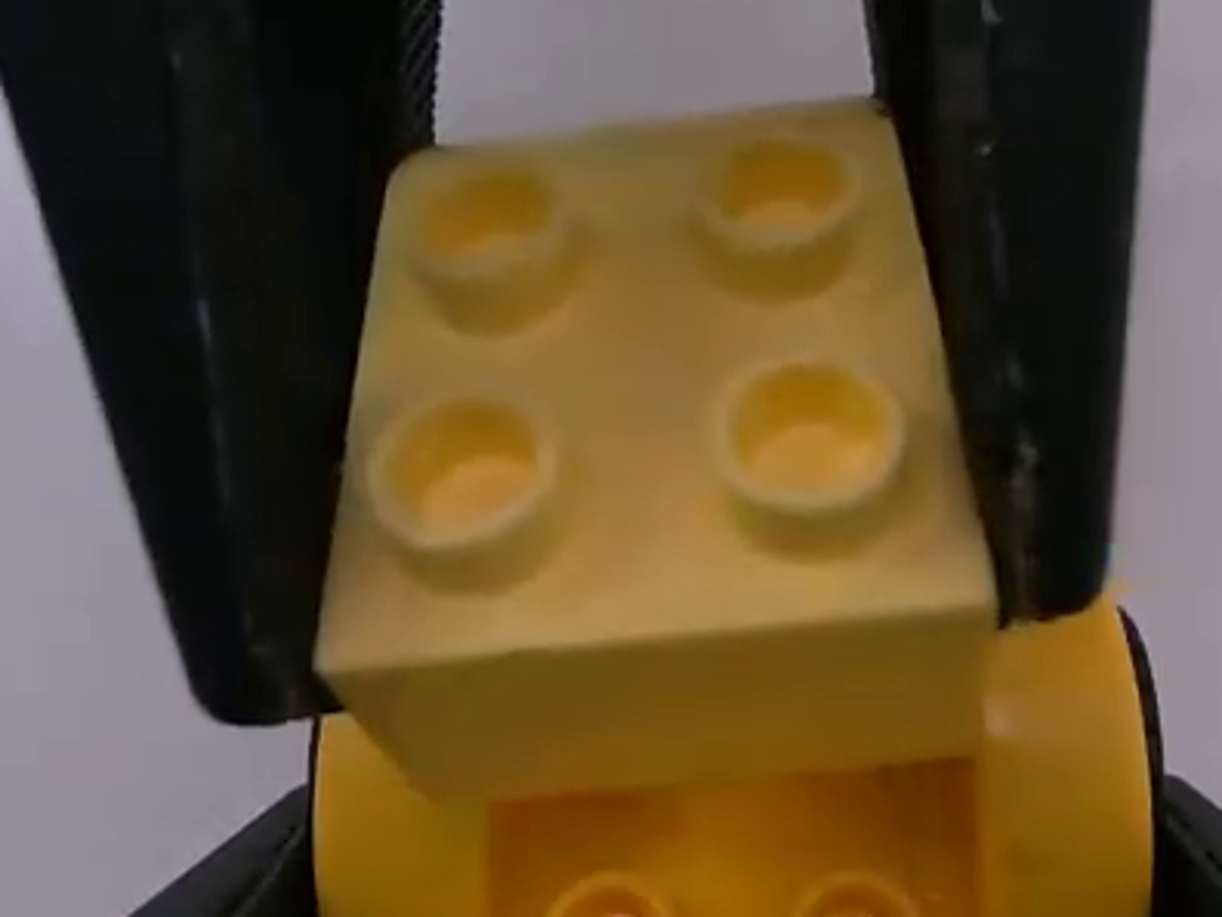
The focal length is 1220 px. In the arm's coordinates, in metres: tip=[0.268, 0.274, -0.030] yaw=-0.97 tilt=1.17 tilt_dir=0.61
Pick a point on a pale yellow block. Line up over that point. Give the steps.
Pale yellow block: pixel (655, 439)
Going straight down, the gripper lands at: (744, 853)
Offset right in the image ≈ -0.004 m
Offset up in the image ≈ 0.005 m
Image right, in the arm's axes = (cos(yaw), sin(yaw)) = (cos(-0.97), sin(-0.97)) = (0.565, -0.825)
Image up, in the arm's axes = (-sin(yaw), cos(yaw)) = (0.825, 0.565)
Move = offset right · image right + offset up · image up = -0.004 · (0.565, -0.825) + 0.005 · (0.825, 0.565) = (0.002, 0.006) m
Target = tip + move = (0.268, 0.274) + (0.002, 0.006) = (0.270, 0.280) m
Length of the move = √(0.002² + 0.006²) = 0.006 m
Lined up before moving (within 0.02 m)? 0.006 < 0.02, so yes
